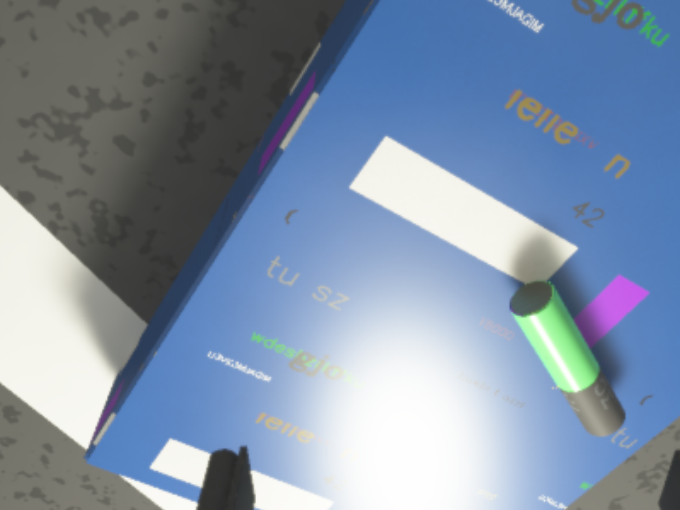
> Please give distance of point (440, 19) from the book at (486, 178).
approx 0.034 m
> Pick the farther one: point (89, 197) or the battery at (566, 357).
Point (89, 197) is deeper.
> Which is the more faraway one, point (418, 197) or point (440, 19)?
Point (418, 197) is farther.
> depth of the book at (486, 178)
The camera is 0.144 m from the book at (486, 178).
